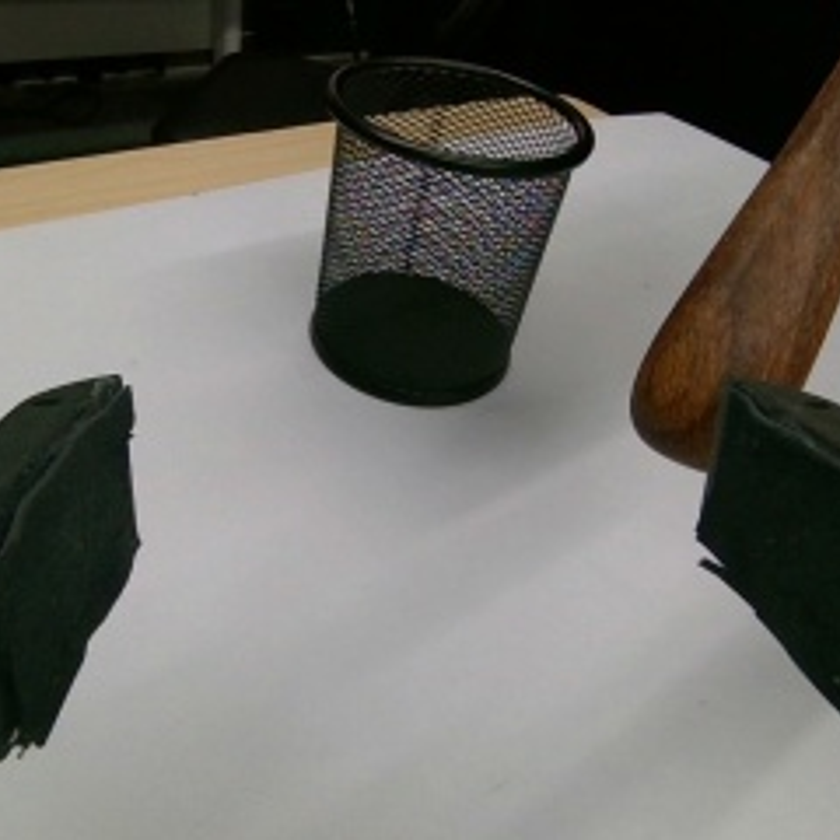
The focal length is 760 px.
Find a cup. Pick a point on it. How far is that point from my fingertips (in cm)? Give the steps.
Where the fingertips would meet: at (438, 434), depth ≈ 11.2 cm
Cup: at (460, 166), depth ≈ 22.2 cm
Forward = object depth - fingertip depth = 22.2 - 11.2 = 11.0 cm
Right of the fingertips ≈ 1.6 cm
Down from the fingertips ≈ -7.7 cm
Straight-line distance = sqrt(forward^2 + right^2 + down^2) = sqrt(11.0^2 + 1.6^2 + (-7.7)^2) = 13.5 cm
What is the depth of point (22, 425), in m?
0.086
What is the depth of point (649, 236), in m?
0.419
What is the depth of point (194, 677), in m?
0.198
